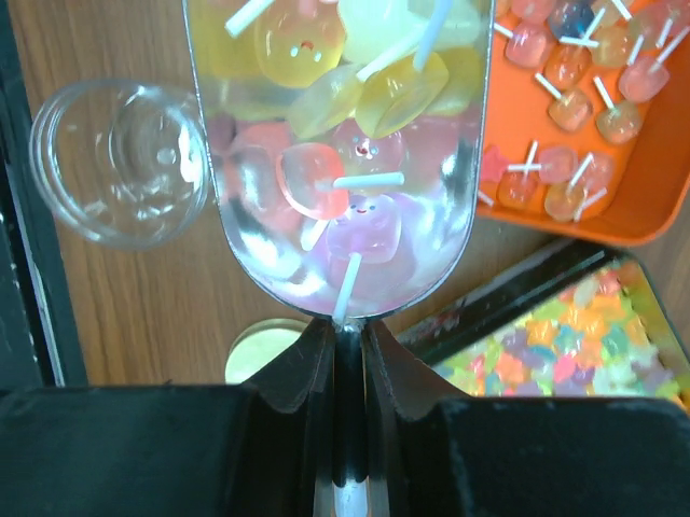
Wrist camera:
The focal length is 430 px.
Pick the farther one: the spot at (168, 92) or the spot at (455, 198). The spot at (168, 92)
Could you check if the spot at (459, 299) is closer to the camera than 20 cm? True or false? False
Say the depth of the spot at (374, 23). Measure in centimetres. No need to be exact. 8 cm
hey which is further back, the spot at (616, 154) or the spot at (634, 380) The spot at (634, 380)
Estimate the camera's range to the spot at (92, 348). Measure in centimetres. No need to be exact. 31 cm
what is distance between the spot at (374, 23) and the spot at (92, 348)
Measure in centimetres. No need to be exact. 32 cm
